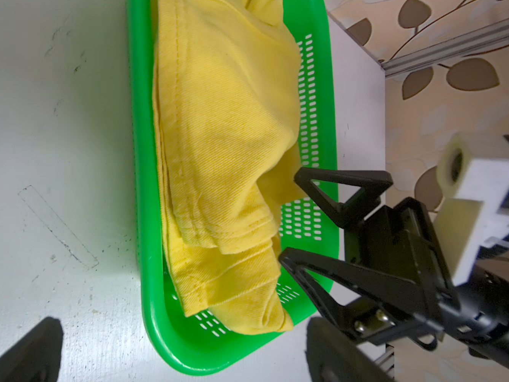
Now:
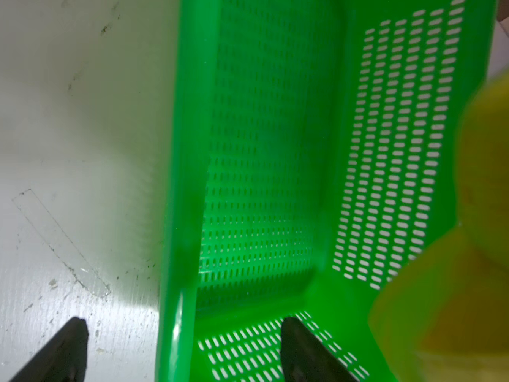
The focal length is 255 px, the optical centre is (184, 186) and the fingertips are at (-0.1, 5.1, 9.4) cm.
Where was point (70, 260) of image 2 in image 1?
[64, 238]
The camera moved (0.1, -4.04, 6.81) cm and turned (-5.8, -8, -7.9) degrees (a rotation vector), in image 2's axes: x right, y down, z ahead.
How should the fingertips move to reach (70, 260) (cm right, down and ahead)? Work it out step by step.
In image 1: (64, 238)
Lens distortion: small
Without the rotation = (64, 238) rotated by (5.8, 8, 7.9) degrees = (102, 196)
Disparity in y = 196 - 260 = -64 px
Pixels from centre = 196 - 186 = 10 px
Depth = (focal length × move down - pixels from centre × move ahead) / disparity = (255 × (-4.04) - 10 × 6.81) / (-64) = (-1030.2 - 68.1) / (-64) = -1098.3 / (-64) = 17.2 cm
Right of the camera ≈ -7.7 cm
Down from the camera ≈ 4.7 cm
Offset = (right, down, depth) - fingertips = (-7.7, 4.7, 17.2) - (-0.1, 5.1, 9.4) = (-7.6, -0.4, 7.8) cm
Between the fingers? no
